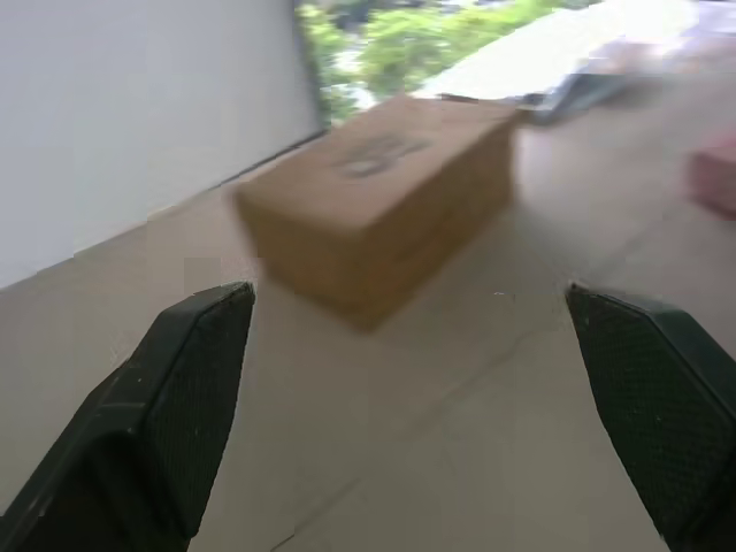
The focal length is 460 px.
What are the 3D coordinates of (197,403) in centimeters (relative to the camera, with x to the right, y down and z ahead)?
(-2.6, 1.9, 6.9)

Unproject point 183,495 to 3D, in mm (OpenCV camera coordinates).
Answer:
(-26, 31, 64)

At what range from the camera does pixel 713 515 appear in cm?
6.0

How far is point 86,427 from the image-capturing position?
5.5 cm

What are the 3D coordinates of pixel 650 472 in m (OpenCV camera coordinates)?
(0.045, 0.031, 0.073)

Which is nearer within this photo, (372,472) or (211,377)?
(211,377)

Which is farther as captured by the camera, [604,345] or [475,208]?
[475,208]

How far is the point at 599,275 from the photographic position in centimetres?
30.9

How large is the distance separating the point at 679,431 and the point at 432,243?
0.920 feet

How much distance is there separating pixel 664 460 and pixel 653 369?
14 millimetres

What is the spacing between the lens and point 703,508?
0.06 meters

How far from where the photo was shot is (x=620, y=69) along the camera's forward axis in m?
0.53

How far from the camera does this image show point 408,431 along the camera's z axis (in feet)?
0.82

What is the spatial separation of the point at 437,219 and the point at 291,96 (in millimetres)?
517

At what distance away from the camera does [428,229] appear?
331 millimetres

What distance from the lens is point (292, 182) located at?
345mm

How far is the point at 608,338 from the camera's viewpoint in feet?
0.28

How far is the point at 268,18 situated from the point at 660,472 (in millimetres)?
779

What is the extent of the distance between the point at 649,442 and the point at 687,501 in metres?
0.01

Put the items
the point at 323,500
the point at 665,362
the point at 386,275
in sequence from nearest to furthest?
the point at 665,362, the point at 323,500, the point at 386,275

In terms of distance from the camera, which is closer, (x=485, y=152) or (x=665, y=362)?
(x=665, y=362)

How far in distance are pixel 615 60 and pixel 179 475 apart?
0.63 metres

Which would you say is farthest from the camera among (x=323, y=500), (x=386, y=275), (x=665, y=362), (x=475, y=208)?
(x=475, y=208)
